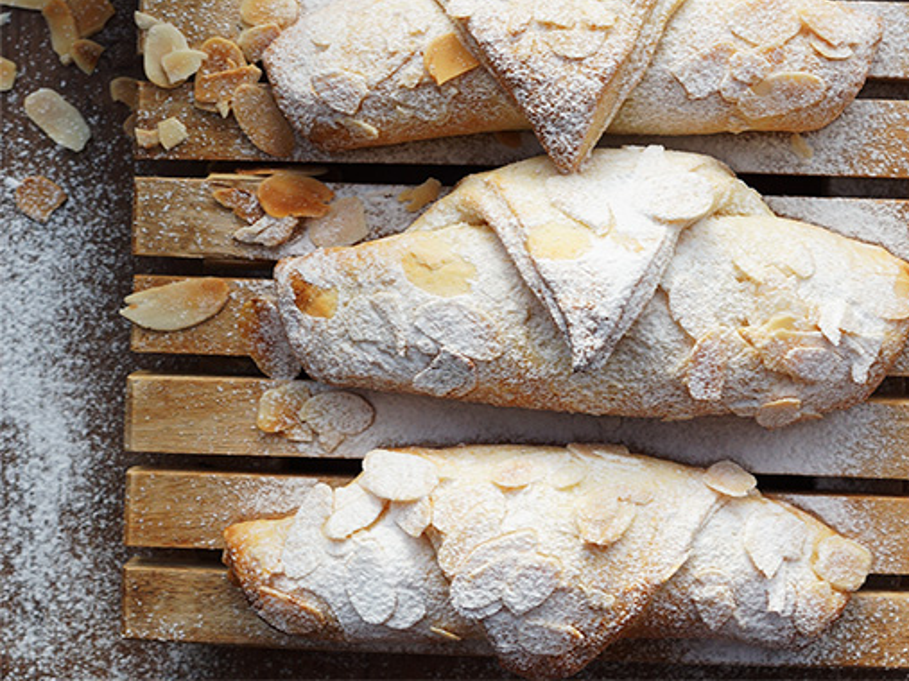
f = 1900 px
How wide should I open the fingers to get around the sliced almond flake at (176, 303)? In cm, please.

1.1 centimeters

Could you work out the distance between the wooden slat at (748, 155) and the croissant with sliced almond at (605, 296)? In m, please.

0.060 meters

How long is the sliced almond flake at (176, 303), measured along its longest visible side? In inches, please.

1.1 inches

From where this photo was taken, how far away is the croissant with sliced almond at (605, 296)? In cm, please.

41.6 centimeters

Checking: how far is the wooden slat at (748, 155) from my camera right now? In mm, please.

454 millimeters

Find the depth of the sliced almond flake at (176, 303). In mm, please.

457 millimeters

